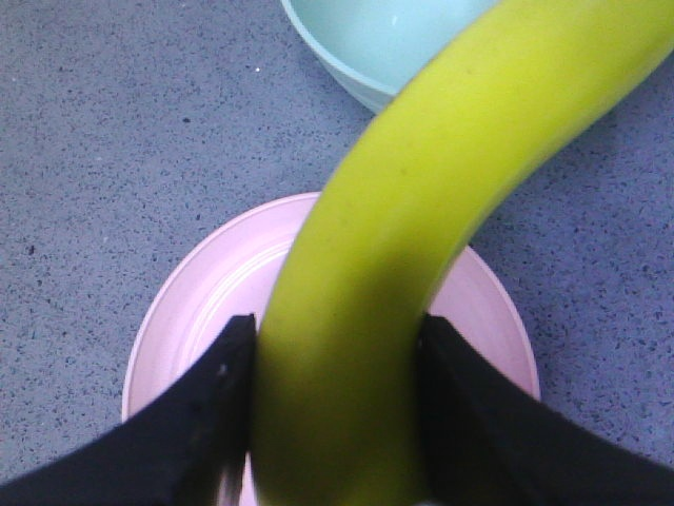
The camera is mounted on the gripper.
- Check whether the distance from the camera to the bowl located at (369, 54) is below 8 inches. (yes/no)
- No
- Check whether the distance from the camera to the plate located at (201, 296) is below 5.3 inches. (yes/no)
- No
- Check whether the distance from the camera to the surface at (165, 138) is below 7 inches. (yes/no)
- No
- Check whether the distance from the camera to the surface at (649, 318) is below 4 inches. (yes/no)
- No
- Check whether the distance from the camera to the surface at (647, 362) is below 4 inches. (yes/no)
- No
- Check whether the distance from the camera to the surface at (561, 314) is below 20 inches. (yes/no)
- Yes
- how far away is the surface at (592, 261) from the camera in this shot
(in inches)
- 10.3 inches
- Measure the bowl located at (369, 54) to the plate located at (201, 296), straight line. (in inches)
- 6.5 inches
